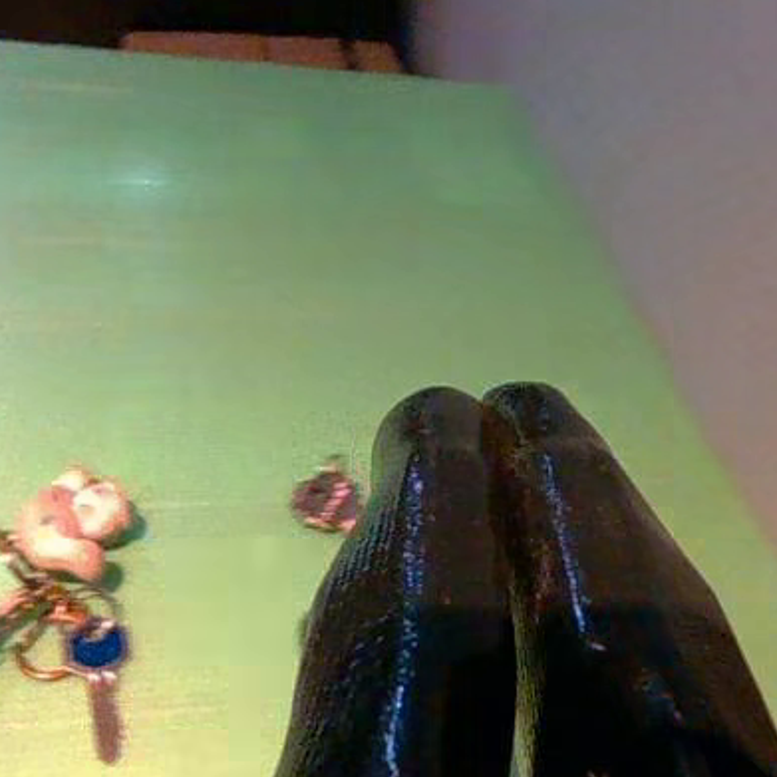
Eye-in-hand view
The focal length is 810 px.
How far should the jaws open to grab the pale pink charm seen at (76, 517) in millimetres?
32 millimeters
Report the depth value at the pale pink charm seen at (76, 517). In millimetres, please.
283 millimeters
How far from the small key seen at (98, 646) is the pale pink charm seen at (76, 517) in millimetres?
49 millimeters
